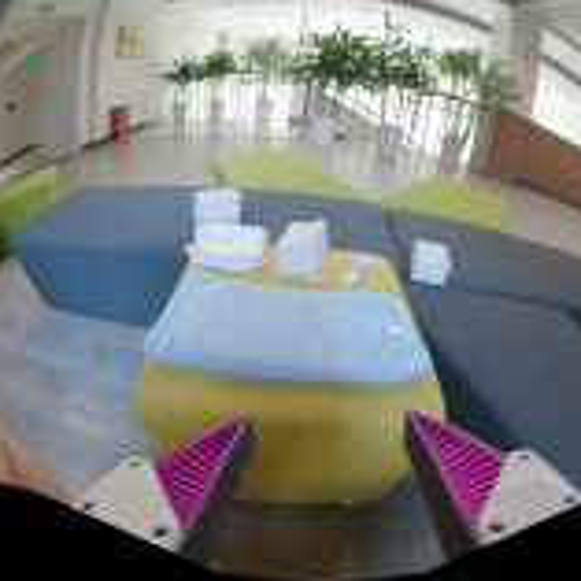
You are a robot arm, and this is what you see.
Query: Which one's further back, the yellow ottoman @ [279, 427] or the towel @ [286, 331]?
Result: The towel is the more distant one.
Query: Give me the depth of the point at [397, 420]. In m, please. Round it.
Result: Maybe 0.37 meters.
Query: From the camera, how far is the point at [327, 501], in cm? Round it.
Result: Its depth is about 55 centimeters.
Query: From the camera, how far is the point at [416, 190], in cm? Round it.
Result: Roughly 137 centimeters from the viewpoint.
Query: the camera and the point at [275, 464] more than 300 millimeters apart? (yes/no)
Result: Yes
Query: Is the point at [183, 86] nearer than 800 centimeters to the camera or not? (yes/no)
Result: Yes
